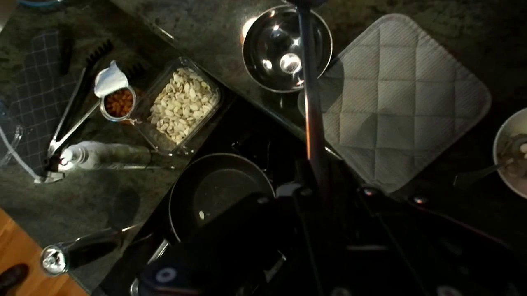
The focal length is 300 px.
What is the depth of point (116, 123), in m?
0.689
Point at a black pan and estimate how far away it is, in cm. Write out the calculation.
Pixel: (222, 178)
Edge pixels: (169, 209), (258, 167)
Size in the image = √((258 - 169)² + (209 - 167)²) = 98 px
Physical size ≈ 19.2 cm
Depth = focal length · physical size / size in the image = 300 · 19.2 / 98 = 58.8 cm
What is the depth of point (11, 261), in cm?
171.4
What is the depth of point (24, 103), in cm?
73.7
